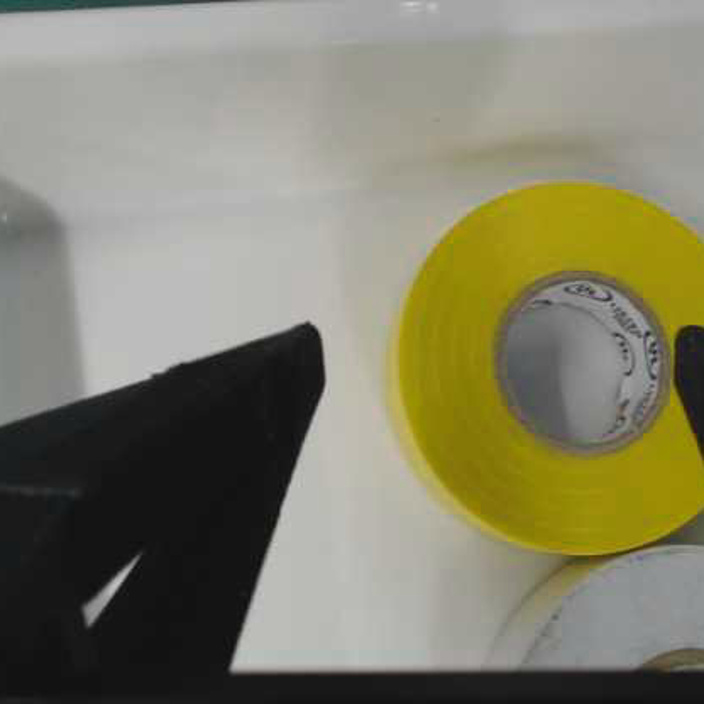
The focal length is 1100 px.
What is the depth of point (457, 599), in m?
0.222
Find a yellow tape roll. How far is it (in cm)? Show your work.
Pixel: (596, 242)
Opposite edges: (525, 545), (607, 188)
Size in pixels = sqrt((607 - 525)^2 + (545 - 188)^2) = 366 px
Real size ≈ 7.2 cm
Depth = focal length * real size / size in pixels = 1100 * 7.2 / 366 = 21.6 cm
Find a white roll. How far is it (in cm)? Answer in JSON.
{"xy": [664, 606], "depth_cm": 20.9}
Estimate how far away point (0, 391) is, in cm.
20.9
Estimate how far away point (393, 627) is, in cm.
21.8
